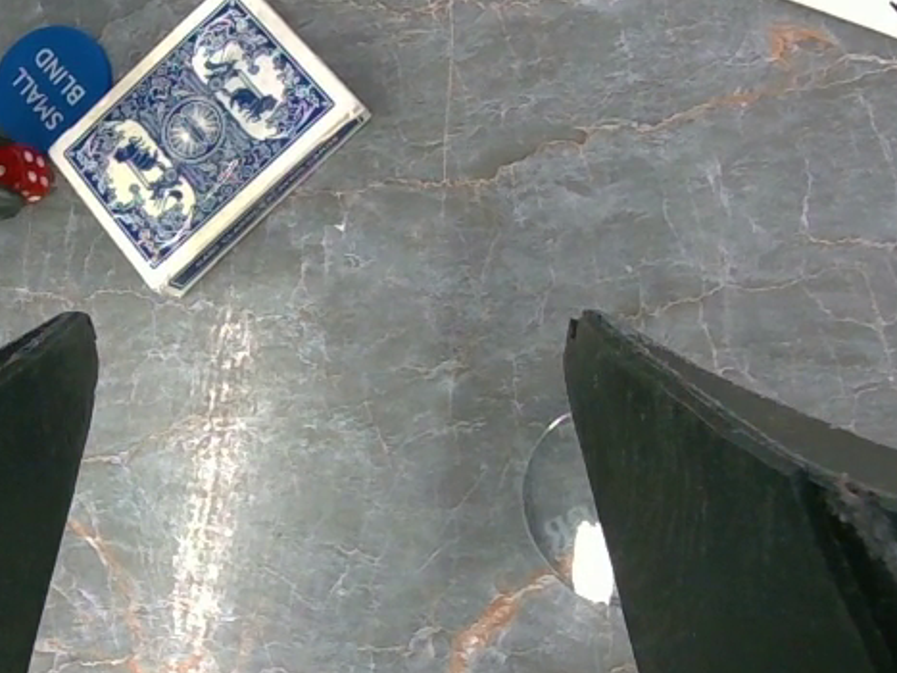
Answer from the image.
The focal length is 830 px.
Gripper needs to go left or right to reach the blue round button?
left
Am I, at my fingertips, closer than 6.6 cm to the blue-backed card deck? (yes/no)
No
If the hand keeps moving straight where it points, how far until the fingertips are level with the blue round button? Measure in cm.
15.5
